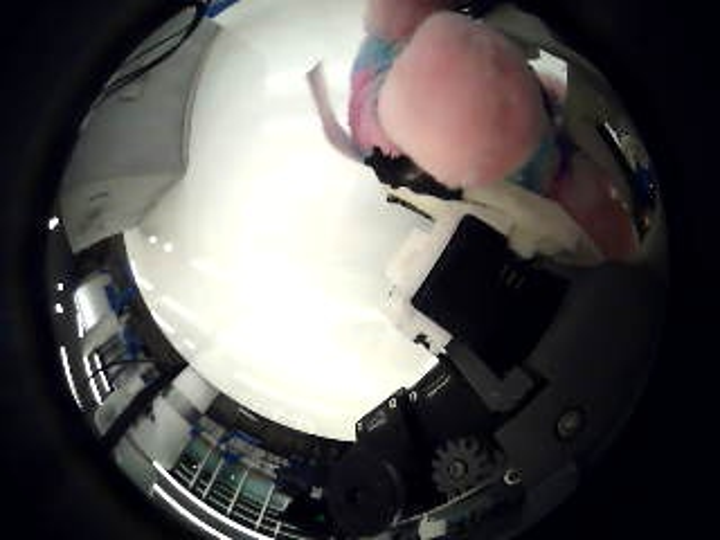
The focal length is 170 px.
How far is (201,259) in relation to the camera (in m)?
0.132

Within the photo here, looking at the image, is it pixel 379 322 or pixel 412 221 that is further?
pixel 379 322

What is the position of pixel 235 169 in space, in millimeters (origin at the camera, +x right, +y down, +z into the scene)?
(-95, -76, 102)

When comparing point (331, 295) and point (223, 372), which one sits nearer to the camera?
point (331, 295)

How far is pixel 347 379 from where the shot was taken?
0.485ft

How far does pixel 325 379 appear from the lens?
0.153 m

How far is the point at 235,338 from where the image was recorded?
0.515 ft

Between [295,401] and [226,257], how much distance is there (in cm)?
19.8

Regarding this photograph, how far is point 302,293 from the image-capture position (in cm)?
12.4

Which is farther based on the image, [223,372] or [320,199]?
[223,372]

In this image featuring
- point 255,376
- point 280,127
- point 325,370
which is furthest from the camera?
point 255,376

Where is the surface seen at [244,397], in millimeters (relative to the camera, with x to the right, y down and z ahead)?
(-197, 228, 211)

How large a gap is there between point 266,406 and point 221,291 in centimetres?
21.5

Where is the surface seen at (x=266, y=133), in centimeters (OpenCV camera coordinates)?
(-6.5, -9.5, 9.2)

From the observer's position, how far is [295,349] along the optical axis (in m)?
0.145

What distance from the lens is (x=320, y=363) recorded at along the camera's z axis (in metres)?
0.145

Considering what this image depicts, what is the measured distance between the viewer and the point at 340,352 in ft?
0.450

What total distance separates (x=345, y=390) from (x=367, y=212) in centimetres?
17.3

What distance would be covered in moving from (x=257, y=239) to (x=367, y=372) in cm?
14.8

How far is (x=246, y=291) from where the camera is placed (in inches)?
5.23

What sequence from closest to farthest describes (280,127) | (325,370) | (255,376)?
(280,127), (325,370), (255,376)

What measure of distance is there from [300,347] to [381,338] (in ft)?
0.247

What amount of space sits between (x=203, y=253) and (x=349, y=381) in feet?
0.631
